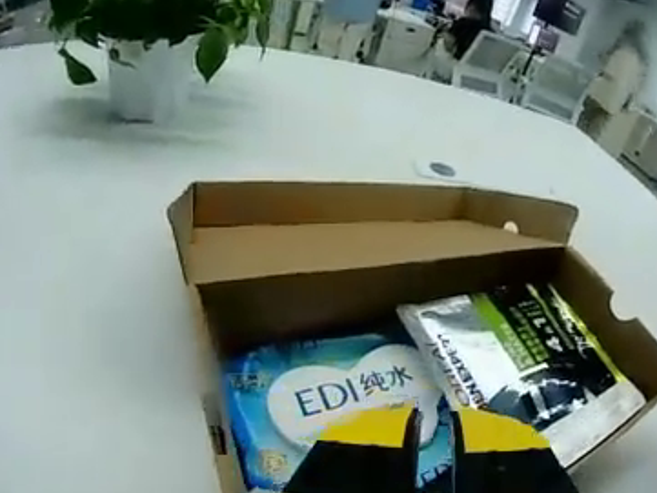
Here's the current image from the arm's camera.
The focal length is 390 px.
(1) What's the distance to the surface at x=494, y=48 from the camera position, in centimetres? Round it. Tell me briefly.
Solution: Depth: 220 cm.
(2) Let me know the depth of the shoe box at x=383, y=284. In centimetres, please. Round it. Tell me briefly.
Solution: Close to 24 cm.
(3) which of the blue soft pack at x=328, y=395 and the potted plant at x=155, y=2 does the camera see from farther away
Answer in a sentence.
Solution: The more distant is the potted plant.
(4) For this image, determine the depth of the surface at x=252, y=273. In centimetres, please. Round it. Tell me briefly.
Solution: Roughly 21 cm.
(5) What is the depth value of the surface at x=244, y=51, in centimetres? Round it. Answer in a sentence.
Solution: It's about 89 cm away.
(6) What's nearer the camera in this picture, the surface at x=315, y=68 or the surface at x=625, y=421? Answer in a sentence.
Solution: Pretty sure it's the surface at x=625, y=421.
(7) Distance of the shoe box at x=383, y=284 relative to the potted plant at x=155, y=2, in centimetres? Round it. Tell me briefly.
Solution: Best guess: 42 cm.
